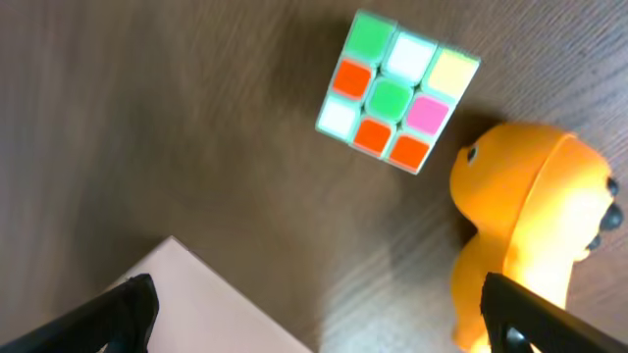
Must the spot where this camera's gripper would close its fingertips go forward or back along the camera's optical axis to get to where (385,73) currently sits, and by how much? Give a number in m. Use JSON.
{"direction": "forward", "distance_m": 0.045}

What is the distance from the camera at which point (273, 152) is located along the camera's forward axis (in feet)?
0.773

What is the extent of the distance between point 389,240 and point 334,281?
63mm

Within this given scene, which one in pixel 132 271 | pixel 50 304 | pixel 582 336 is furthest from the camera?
pixel 50 304

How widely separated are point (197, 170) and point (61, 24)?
0.493 feet

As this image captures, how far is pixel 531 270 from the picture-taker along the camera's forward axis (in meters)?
0.151

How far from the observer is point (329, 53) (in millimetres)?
199

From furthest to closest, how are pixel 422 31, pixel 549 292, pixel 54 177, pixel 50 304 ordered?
pixel 50 304 > pixel 54 177 > pixel 422 31 > pixel 549 292

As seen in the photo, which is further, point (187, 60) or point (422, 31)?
point (187, 60)

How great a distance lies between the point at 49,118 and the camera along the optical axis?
0.927 feet

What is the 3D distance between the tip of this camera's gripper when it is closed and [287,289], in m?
0.203

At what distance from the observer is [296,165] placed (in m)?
0.235

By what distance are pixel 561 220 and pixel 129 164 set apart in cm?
30.5

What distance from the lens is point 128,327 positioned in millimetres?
81

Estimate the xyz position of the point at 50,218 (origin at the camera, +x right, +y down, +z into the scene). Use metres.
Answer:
(-0.279, 0.046, 0.338)

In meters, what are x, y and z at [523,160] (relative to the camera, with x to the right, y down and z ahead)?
(0.096, -0.007, 0.143)

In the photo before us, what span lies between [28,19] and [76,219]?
187 mm

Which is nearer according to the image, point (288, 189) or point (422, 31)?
point (422, 31)

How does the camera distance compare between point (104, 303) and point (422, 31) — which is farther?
point (422, 31)

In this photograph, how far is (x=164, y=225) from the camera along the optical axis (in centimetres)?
29.5

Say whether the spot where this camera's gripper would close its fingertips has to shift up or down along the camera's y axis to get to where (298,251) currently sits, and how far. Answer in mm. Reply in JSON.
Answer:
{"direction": "down", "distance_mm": 28}

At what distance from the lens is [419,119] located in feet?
0.470

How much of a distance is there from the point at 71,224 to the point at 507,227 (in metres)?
0.391

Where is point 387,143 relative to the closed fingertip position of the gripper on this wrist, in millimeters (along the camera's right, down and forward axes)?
(36, -50, 57)

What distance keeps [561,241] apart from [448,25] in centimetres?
12.3

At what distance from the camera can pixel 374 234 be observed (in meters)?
0.240

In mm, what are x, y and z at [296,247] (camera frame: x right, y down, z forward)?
(-12, 60, 264)
